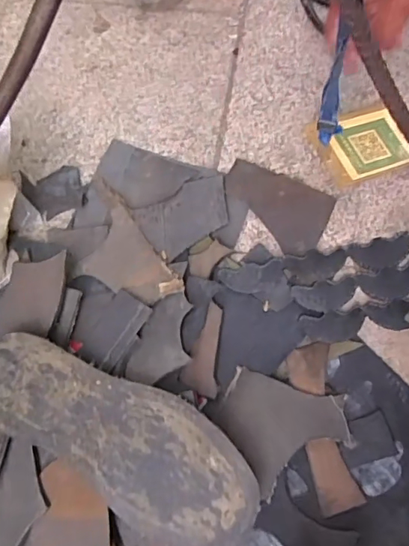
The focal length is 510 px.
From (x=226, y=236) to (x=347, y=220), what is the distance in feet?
0.415

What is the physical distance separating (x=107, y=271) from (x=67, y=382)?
0.390ft

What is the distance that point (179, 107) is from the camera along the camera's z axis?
0.599 m

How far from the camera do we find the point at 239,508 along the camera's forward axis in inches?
15.59

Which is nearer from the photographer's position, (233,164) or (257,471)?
(257,471)

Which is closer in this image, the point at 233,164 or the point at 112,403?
the point at 112,403

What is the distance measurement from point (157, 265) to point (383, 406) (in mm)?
254

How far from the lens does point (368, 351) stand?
0.477m

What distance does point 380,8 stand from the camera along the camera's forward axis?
36.3 cm

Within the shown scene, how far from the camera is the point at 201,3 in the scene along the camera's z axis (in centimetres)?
62.8

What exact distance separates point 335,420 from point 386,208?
224 millimetres

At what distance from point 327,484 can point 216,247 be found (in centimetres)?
24.5

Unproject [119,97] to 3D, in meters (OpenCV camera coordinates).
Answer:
(-0.097, -0.203, 0.612)

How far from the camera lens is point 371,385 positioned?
0.465 metres

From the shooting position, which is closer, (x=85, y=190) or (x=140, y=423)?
(x=140, y=423)

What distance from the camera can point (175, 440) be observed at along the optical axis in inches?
16.70

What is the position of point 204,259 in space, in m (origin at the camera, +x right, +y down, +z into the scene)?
(0.001, -0.012, 0.515)

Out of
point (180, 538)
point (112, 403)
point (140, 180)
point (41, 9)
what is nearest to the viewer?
point (41, 9)

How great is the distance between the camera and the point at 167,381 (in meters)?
0.461

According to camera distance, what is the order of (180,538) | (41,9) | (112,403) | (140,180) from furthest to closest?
(140,180) > (112,403) > (180,538) > (41,9)

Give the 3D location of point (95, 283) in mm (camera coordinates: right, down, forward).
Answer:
(-111, 12, 533)

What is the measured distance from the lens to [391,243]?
0.504 metres

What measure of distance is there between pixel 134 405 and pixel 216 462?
87mm
